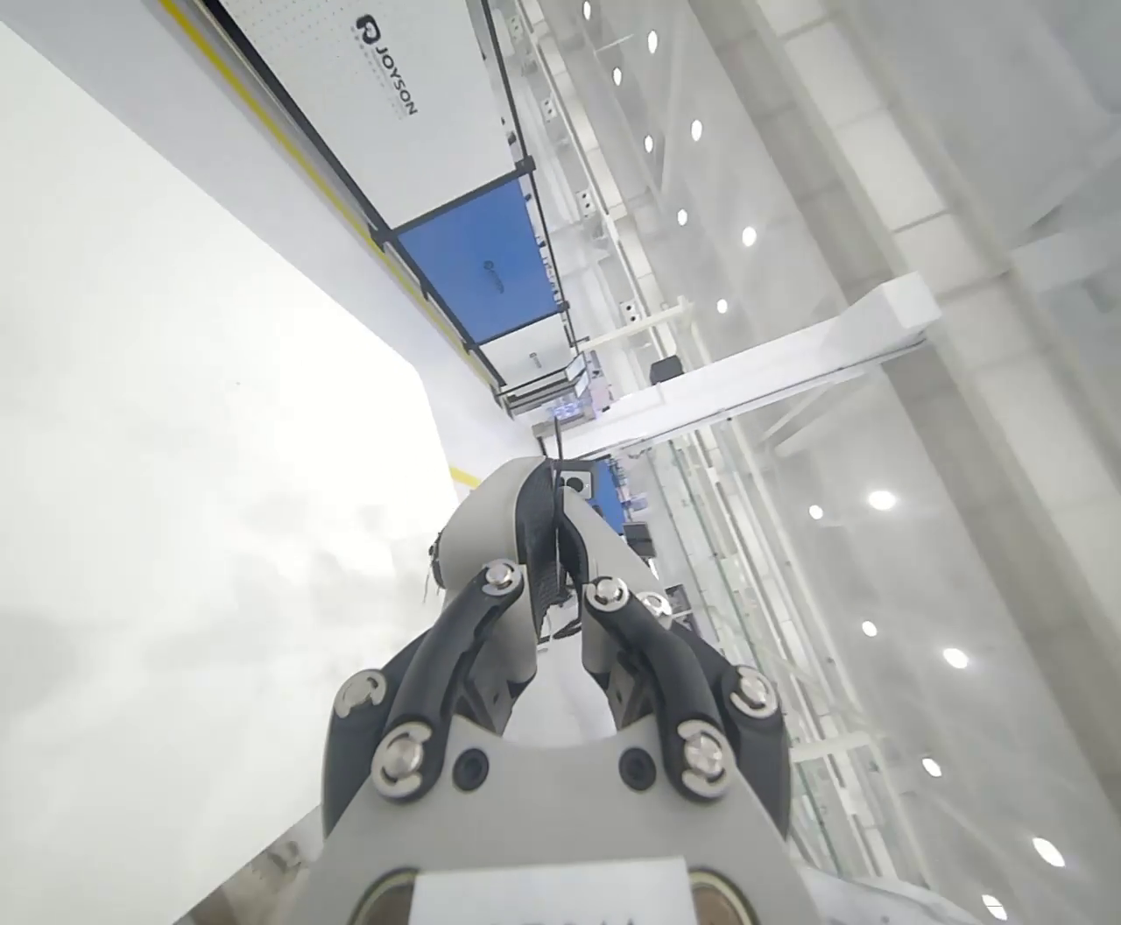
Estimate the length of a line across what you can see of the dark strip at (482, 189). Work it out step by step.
True span: about 84.8 cm
Edge pixels: (397, 235), (533, 162)
Apparent span = sqrt((533 - 397)^2 + (235 - 162)^2) = 154 px
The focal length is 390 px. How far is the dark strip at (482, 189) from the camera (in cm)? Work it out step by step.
Depth = focal length * true span / apparent span = 390 * 84.8 / 154 = 214.8 cm
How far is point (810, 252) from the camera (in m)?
3.632
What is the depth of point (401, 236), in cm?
225.0
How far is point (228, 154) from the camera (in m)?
1.308
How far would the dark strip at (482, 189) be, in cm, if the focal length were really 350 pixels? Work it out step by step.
Depth = focal length * true span / apparent span = 350 * 84.8 / 154 = 192.7 cm
